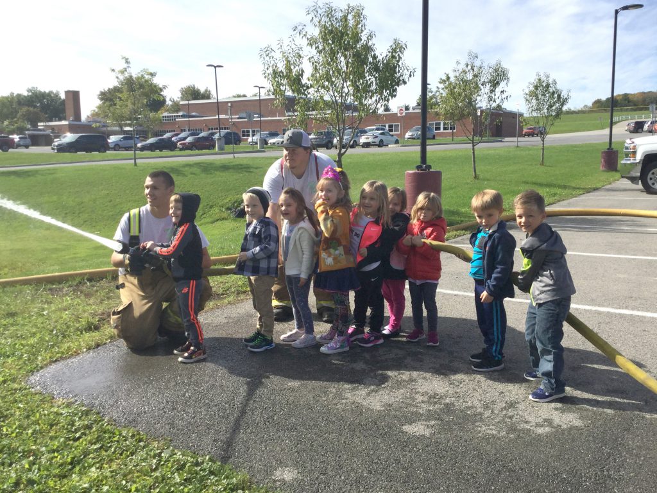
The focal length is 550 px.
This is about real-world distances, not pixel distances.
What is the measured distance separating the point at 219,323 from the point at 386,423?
2.64 m

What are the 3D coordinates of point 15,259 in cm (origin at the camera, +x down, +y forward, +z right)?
(26, 1084, -622)

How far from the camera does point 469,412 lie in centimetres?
361

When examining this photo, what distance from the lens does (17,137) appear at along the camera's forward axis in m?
55.0

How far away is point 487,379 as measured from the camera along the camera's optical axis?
4.13 m

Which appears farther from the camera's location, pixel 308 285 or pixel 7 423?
pixel 308 285

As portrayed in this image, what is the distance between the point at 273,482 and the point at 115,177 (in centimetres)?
2033

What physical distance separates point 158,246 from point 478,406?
2.96m

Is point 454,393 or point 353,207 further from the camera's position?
point 353,207

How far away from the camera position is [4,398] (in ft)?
12.7

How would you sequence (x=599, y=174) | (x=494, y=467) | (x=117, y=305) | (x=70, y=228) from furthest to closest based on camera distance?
(x=599, y=174), (x=70, y=228), (x=117, y=305), (x=494, y=467)

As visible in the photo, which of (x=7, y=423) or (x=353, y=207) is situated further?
(x=353, y=207)

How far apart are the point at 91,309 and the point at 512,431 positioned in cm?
467

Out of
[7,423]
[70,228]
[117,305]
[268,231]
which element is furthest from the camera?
[70,228]

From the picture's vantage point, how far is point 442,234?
4.78m

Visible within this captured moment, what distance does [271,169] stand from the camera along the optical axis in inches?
221

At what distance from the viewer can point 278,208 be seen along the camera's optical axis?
558 cm

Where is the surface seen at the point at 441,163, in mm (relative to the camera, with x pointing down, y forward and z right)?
(-3883, 25531, 5263)

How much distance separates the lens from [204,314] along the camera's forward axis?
234 inches

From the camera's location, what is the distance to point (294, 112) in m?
11.3

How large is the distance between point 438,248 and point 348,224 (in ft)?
2.58

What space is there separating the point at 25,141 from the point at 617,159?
53.3m

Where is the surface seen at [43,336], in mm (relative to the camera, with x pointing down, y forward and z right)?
(857, 5230, -2731)
